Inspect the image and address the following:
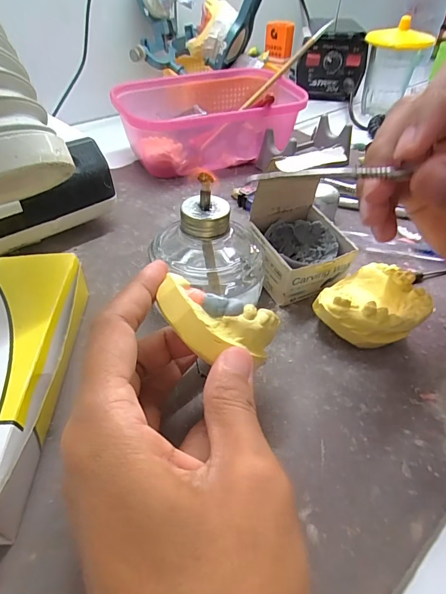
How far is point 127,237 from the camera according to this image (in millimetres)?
307

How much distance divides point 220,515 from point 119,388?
0.049 m

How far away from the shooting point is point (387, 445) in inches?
7.18

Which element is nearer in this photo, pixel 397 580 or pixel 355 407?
pixel 397 580

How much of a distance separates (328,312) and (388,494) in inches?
3.70

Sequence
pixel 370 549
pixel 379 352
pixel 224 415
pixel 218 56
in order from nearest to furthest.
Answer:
1. pixel 224 415
2. pixel 370 549
3. pixel 379 352
4. pixel 218 56

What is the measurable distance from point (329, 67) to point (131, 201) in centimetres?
42.6

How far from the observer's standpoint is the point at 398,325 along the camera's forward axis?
204 mm

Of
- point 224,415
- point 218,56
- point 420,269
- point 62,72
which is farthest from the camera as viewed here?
point 62,72

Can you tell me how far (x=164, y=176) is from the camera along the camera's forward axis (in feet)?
1.269

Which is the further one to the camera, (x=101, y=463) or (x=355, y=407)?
(x=355, y=407)

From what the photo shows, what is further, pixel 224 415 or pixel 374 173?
pixel 374 173

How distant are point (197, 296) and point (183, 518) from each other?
0.087 m

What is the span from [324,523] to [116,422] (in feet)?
0.352

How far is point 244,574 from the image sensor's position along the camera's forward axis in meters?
0.086

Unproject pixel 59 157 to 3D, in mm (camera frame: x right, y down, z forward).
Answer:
(-79, -67, 177)

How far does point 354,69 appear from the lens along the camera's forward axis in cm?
56.7

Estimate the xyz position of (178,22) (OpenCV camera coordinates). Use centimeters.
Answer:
(-6.2, -37.9, 51.9)

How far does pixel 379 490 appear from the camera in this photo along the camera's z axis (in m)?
0.167

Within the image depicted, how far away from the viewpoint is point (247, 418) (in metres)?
0.125

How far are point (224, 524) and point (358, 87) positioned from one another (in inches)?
25.48

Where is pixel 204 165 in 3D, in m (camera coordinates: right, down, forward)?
(-0.020, -0.141, 0.401)

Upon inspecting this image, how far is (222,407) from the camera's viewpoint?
0.131m
